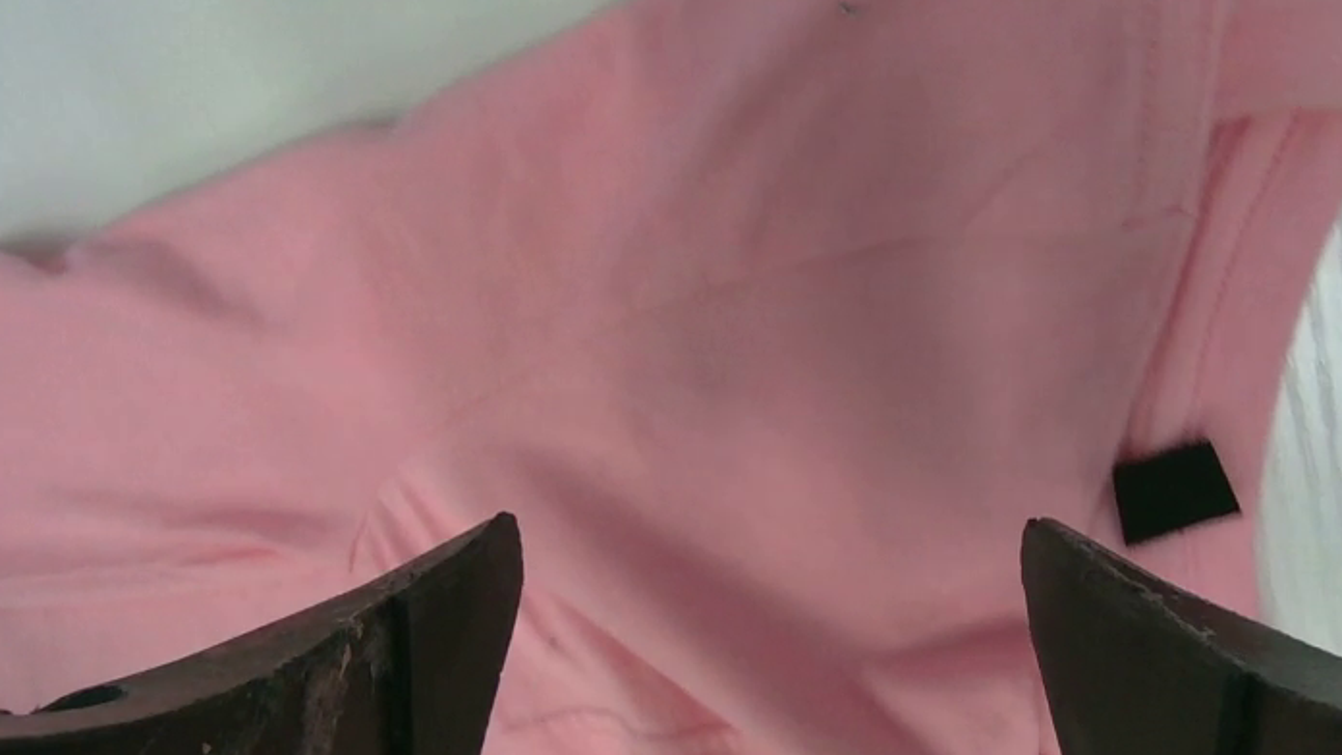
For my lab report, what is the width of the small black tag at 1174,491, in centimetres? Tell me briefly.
The small black tag at 1174,491 is roughly 2.0 cm across.
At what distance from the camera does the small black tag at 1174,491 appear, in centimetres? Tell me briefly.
From the lens, the small black tag at 1174,491 is about 16.0 cm away.
